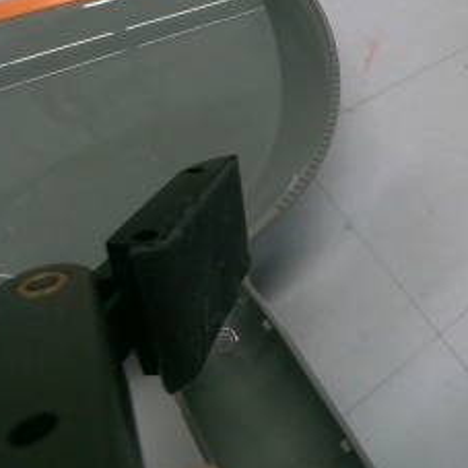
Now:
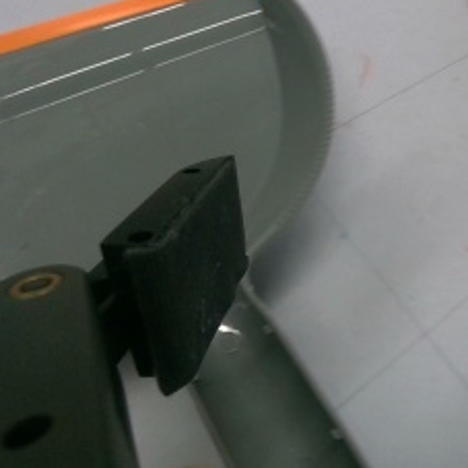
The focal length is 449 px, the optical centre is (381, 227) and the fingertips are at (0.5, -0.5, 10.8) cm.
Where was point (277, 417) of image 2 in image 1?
[277, 425]
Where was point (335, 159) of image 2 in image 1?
[339, 146]
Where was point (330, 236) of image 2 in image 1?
[334, 227]
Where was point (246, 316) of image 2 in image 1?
[244, 312]
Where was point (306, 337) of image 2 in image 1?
[309, 336]
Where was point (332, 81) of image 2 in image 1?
[337, 65]
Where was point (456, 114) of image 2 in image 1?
out of view
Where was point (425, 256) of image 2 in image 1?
[437, 250]
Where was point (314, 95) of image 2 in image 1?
[316, 82]
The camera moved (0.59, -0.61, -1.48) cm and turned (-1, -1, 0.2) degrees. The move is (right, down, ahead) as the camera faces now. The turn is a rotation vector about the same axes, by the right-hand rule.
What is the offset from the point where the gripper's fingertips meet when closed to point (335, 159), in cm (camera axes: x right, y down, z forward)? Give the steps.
Match in image 1: (339, 146)
Lens distortion: small
Without the rotation = (339, 146) rotated by (1, 1, -0.2) degrees = (346, 138)
Parallax in y = 138 - 159 = -21 px
Pixels from centre = 138 - 227 = -89 px
Depth = (focal length · move down - pixels from centre · move ahead) / parallax = (449 · (-0.61) - (-89) · (-1.48)) / (-21) = (-273.89 - 131.72) / (-21) = -405.61 / (-21) = 19.3 cm
Right of the camera = (x - centre x) · depth / focal length = (335 - 381) · 19.3 / 449 = -2.0 cm
Down from the camera = (y - centre y) · depth / focal length = (159 - 227) · 19.3 / 449 = -2.9 cm
From the fingertips = (right, down, depth) - fingertips = (-2.0, -2.9, 19.3) - (0.5, -0.5, 10.8) = (-2.5, -2.4, 8.5) cm
If I closed now, would that point be between the fingertips? no
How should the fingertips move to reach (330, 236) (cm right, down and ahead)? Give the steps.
Match in image 1: (334, 227)
Lens distortion: small
Without the rotation = (334, 227) rotated by (1, 1, -0.2) degrees = (342, 219)
Parallax in y = 219 - 236 = -17 px
Pixels from centre = 219 - 227 = -8 px
Depth = (focal length · move down - pixels from centre · move ahead) / parallax = (449 · (-0.61) - (-8) · (-1.48)) / (-17) = (-273.89 - 11.84) / (-17) = -285.73 / (-17) = 16.8 cm
Right of the camera = (x - centre x) · depth / focal length = (330 - 381) · 16.8 / 449 = -1.9 cm
Down from the camera = (y - centre y) · depth / focal length = (236 - 227) · 16.8 / 449 = 0.3 cm
From the fingertips = (right, down, depth) - fingertips = (-1.9, 0.3, 16.8) - (0.5, -0.5, 10.8) = (-2.4, 0.8, 6.0) cm
If I closed now, would that point be between the fingertips? no
